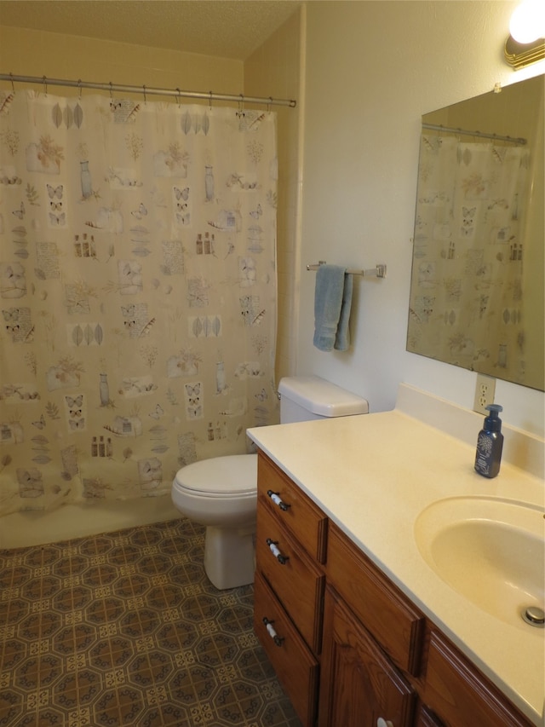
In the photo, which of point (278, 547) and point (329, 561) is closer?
point (329, 561)

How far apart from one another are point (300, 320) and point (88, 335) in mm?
983

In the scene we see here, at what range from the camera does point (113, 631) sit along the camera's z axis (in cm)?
187

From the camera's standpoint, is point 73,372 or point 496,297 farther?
point 73,372

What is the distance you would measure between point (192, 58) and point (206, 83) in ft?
0.47

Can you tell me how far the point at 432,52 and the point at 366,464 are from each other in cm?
122

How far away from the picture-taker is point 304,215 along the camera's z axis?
2.35m

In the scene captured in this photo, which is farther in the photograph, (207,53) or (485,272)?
(207,53)

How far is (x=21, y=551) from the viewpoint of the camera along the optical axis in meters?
2.35

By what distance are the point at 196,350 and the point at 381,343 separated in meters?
0.95

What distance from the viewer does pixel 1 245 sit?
2076 mm

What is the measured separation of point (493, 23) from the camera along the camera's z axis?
1275 mm

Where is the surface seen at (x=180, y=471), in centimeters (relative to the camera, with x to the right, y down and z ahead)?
(-39, 45, 212)

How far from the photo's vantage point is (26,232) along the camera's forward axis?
2.10 m

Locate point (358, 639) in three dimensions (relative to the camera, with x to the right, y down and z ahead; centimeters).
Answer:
(18, 59, 107)

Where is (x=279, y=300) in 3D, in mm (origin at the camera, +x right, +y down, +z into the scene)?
(38, -328, 2635)

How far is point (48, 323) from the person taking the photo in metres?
2.19

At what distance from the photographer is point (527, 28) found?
1.14 metres

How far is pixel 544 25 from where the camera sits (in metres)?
1.10

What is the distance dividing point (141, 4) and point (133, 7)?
0.16ft

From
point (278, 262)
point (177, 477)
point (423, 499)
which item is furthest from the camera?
point (278, 262)

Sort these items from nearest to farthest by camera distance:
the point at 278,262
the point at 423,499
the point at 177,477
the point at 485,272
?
the point at 423,499
the point at 485,272
the point at 177,477
the point at 278,262

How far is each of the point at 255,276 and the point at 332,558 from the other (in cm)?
157
